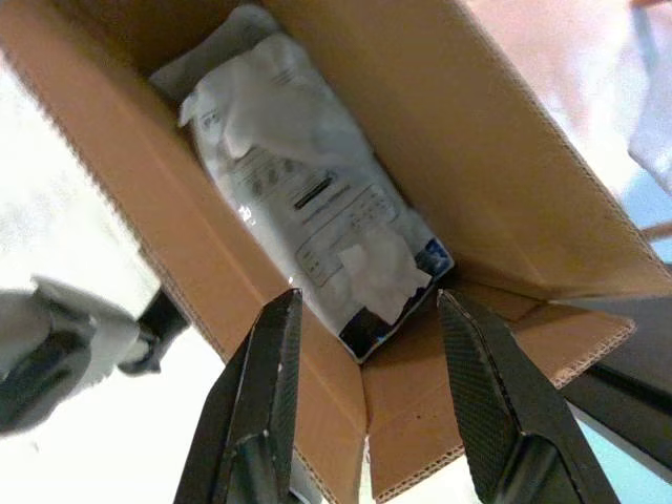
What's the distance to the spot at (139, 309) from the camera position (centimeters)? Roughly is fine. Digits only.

60

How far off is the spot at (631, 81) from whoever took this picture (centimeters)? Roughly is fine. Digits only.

62

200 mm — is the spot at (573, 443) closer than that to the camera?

Yes.

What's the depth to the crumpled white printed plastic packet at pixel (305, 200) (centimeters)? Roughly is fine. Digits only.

41

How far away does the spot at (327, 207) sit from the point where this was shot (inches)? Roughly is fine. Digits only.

16

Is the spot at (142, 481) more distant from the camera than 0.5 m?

Yes.

